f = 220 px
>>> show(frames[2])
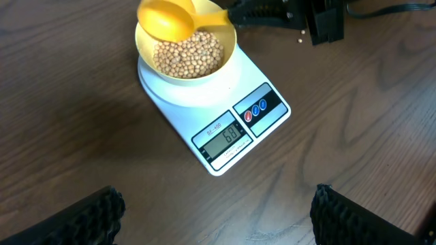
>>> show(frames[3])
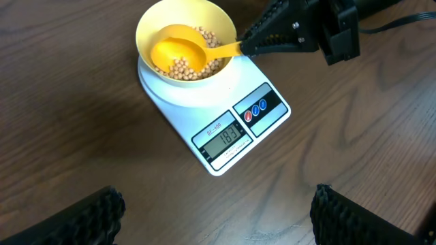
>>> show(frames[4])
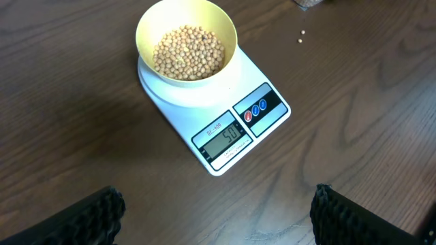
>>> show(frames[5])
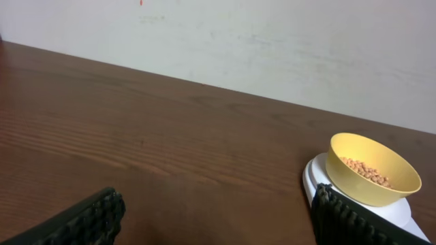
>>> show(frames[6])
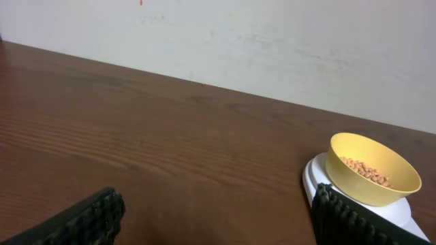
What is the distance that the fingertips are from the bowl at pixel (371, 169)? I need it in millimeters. Around 345mm.
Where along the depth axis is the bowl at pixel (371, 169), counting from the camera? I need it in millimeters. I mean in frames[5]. Around 343mm.
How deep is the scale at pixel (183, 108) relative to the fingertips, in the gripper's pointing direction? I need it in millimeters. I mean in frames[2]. Around 203mm.
